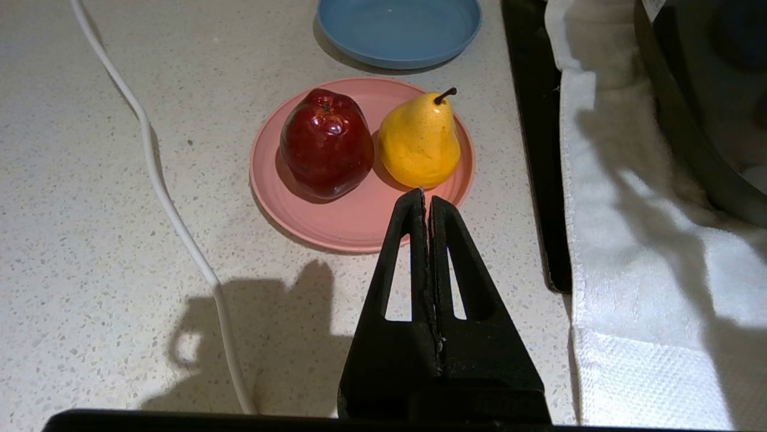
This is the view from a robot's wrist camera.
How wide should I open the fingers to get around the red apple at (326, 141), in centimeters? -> 6.6 cm
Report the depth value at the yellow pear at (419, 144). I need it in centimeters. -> 29.5 cm
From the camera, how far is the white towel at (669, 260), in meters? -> 0.311 m
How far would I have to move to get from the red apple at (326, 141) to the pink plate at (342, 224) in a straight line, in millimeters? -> 73 mm
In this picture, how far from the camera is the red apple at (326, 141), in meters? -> 0.274 m
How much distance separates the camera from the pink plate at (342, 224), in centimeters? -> 31.8 cm
